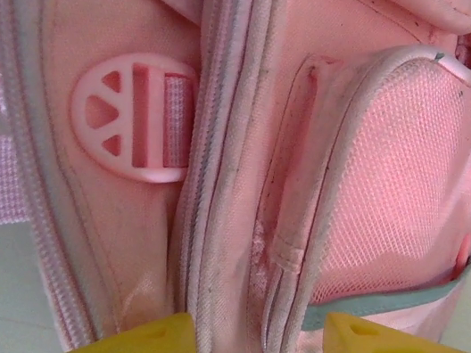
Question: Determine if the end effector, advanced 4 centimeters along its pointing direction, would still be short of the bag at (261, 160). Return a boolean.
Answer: false

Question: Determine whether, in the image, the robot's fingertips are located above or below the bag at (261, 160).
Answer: below

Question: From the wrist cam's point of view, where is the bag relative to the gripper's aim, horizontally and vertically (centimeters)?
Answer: right 0.1 centimeters; up 4.1 centimeters

